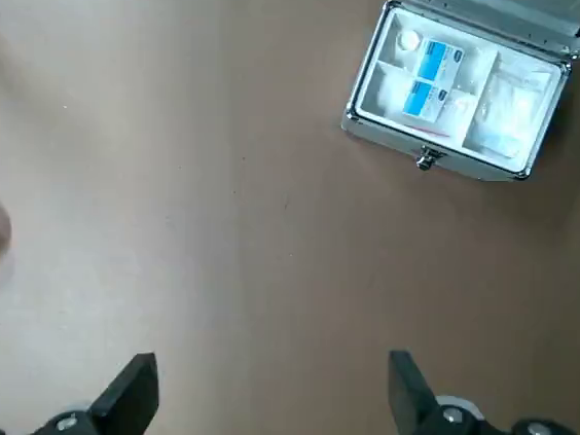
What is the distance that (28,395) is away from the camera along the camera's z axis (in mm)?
680

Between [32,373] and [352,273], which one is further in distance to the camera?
[32,373]

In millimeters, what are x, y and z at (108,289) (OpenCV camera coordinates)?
(-299, 119, 660)

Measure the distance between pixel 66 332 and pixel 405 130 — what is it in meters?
0.626

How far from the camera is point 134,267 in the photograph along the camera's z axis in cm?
65.5

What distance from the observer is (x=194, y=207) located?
25.31 inches

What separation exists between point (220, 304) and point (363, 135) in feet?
1.150

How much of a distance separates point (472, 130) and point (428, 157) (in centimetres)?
7.1

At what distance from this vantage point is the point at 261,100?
0.625 m

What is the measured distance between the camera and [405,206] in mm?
623

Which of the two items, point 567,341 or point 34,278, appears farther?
point 34,278

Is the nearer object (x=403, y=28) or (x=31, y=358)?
(x=403, y=28)

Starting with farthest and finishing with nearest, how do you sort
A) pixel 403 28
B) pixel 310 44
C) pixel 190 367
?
pixel 190 367
pixel 310 44
pixel 403 28

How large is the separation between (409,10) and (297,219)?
33.0 cm

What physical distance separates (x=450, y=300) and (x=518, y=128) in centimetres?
28.0

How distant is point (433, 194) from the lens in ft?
2.033

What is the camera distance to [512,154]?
1.680 ft

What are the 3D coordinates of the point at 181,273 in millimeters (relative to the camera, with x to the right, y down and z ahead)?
(-176, 90, 651)

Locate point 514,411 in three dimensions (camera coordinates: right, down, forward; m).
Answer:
(0.365, 0.316, 0.635)

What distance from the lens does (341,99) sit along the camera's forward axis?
61.8 cm

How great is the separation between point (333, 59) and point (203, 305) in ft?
1.459

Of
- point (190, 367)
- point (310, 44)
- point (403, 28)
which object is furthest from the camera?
point (190, 367)

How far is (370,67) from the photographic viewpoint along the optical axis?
509 mm
